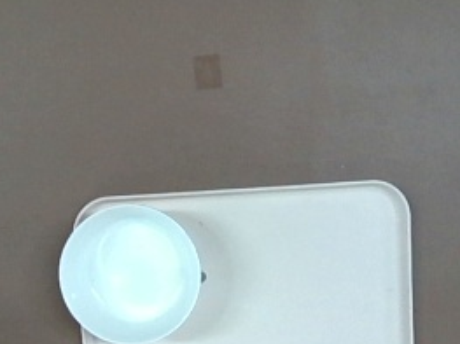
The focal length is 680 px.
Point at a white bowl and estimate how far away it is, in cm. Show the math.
Position in the image: (128, 261)
Edge pixels: (60, 274), (200, 274)
Span in pixels = 200 - 60 = 140 px
Actual span ≈ 12.0 cm
Distance from the camera = focal length · actual span / span in pixels = 680 · 12.0 / 140 = 58.3 cm
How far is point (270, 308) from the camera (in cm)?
62.9
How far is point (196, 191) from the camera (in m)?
0.616
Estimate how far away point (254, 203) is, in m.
0.617
